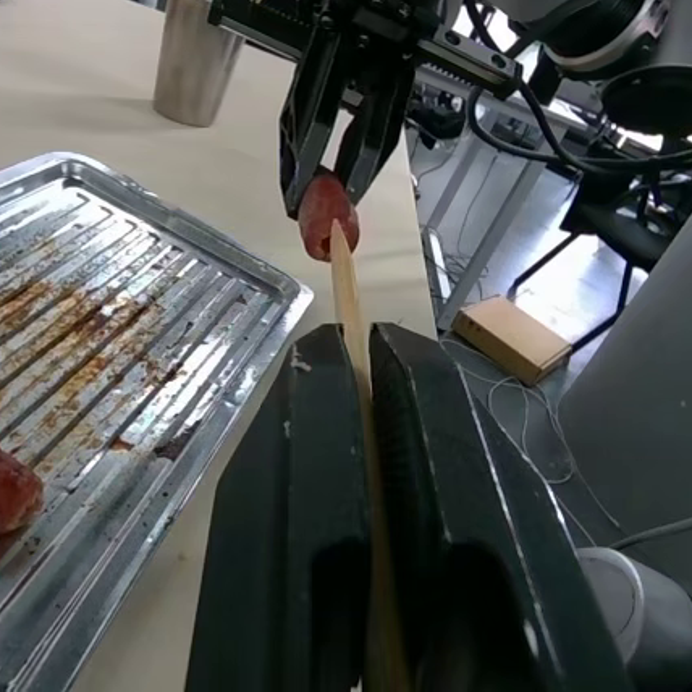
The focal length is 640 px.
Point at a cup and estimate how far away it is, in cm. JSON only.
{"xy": [199, 52], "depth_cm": 43.9}
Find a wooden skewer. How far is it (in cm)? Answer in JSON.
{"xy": [385, 650], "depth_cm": 6.2}
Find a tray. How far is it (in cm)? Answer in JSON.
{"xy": [102, 335], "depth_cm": 23.6}
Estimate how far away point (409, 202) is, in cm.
48.5
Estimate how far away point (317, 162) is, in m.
0.213
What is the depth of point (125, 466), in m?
0.191
